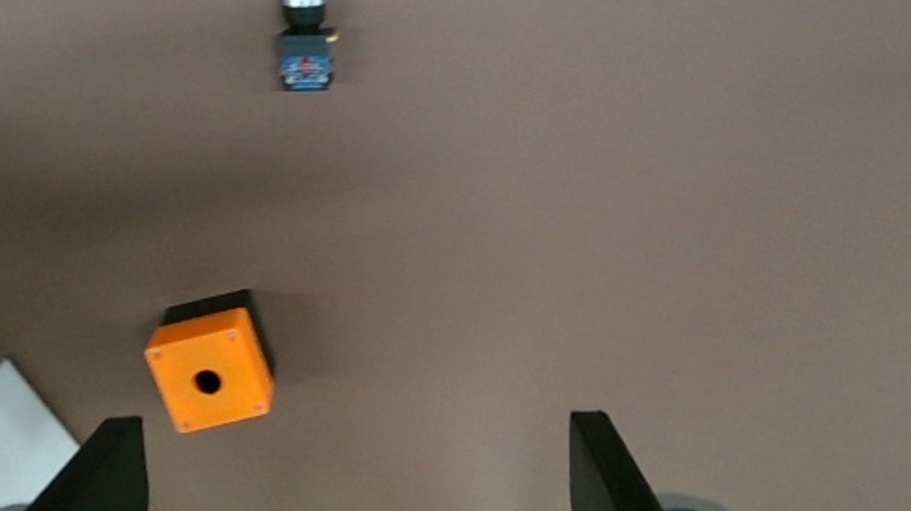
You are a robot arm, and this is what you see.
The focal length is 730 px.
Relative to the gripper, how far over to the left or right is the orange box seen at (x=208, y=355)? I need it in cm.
Close to 13.3 cm left.

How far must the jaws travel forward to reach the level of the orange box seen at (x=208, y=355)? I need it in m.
0.361 m or so.

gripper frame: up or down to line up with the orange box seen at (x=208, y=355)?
It's down in the gripper's frame.

